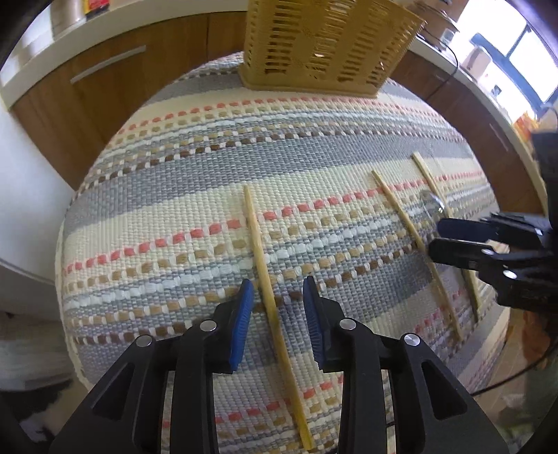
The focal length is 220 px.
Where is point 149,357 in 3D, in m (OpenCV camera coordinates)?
(-0.045, 0.045, 0.055)

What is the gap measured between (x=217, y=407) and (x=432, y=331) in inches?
7.12

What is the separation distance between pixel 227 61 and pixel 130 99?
210mm

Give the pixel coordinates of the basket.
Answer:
(328, 45)

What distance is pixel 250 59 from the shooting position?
16.8cm

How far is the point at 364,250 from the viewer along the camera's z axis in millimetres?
152

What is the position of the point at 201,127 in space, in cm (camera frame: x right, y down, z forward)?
(-6.8, -8.7, 16.6)

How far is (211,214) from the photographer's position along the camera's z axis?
5.55 inches

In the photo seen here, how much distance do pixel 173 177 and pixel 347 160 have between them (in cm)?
14.6

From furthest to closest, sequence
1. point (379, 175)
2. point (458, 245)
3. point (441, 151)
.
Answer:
point (441, 151) > point (379, 175) > point (458, 245)

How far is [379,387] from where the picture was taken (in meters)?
0.045

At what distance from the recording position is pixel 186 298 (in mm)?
119

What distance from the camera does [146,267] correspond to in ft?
0.393

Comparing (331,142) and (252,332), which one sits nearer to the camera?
(252,332)

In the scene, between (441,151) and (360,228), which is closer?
(360,228)

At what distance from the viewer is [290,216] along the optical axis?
0.150m

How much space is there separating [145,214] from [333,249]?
13.5cm

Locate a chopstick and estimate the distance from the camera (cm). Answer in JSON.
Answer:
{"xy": [265, 280], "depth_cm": 13.0}

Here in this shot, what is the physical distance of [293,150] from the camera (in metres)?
0.173
